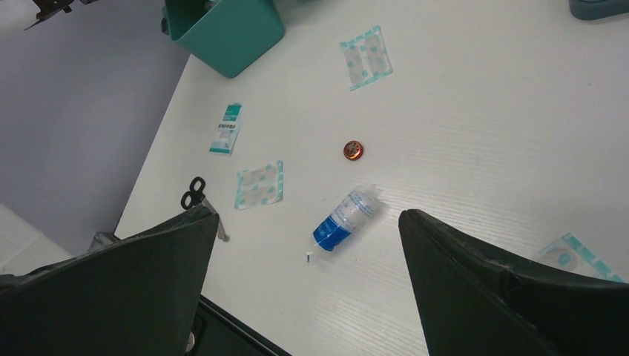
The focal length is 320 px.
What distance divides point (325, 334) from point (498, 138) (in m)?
0.294

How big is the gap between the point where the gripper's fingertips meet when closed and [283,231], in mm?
305

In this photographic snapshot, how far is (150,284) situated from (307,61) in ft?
1.580

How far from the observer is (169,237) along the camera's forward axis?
10.3cm

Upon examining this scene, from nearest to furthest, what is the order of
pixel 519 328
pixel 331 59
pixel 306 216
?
pixel 519 328 < pixel 306 216 < pixel 331 59

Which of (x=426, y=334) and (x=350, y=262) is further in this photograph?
(x=350, y=262)

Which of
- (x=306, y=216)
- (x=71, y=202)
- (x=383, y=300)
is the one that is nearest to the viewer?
(x=383, y=300)

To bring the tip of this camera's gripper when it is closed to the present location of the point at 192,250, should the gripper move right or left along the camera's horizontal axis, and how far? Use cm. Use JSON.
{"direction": "left", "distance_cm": 4.4}

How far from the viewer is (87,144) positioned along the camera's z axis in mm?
633

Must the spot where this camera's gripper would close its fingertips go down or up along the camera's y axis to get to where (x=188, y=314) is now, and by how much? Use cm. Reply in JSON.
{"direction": "down", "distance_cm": 3.3}

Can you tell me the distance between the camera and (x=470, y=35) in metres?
0.390

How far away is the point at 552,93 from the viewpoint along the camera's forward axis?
32.7 centimetres

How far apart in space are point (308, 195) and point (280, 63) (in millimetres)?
253

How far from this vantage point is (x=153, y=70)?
27.74 inches

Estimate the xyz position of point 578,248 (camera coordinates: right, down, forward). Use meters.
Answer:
(0.237, 0.064, 0.281)

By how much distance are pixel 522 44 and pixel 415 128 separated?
5.77 inches

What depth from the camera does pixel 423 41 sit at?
1.386 ft

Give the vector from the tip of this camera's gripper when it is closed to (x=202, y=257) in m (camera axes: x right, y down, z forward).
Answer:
(-0.043, 0.016, -0.016)

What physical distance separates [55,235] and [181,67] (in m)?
0.443

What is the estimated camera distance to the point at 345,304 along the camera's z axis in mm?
373

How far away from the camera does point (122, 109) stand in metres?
0.671

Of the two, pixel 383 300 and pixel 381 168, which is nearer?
pixel 383 300

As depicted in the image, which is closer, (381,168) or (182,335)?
(182,335)

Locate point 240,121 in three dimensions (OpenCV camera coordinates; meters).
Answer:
(-0.125, -0.096, 0.559)

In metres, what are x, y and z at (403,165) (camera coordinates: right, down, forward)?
(0.110, -0.013, 0.387)

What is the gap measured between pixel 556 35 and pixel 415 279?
1.192 feet

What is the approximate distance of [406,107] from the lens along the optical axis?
406mm
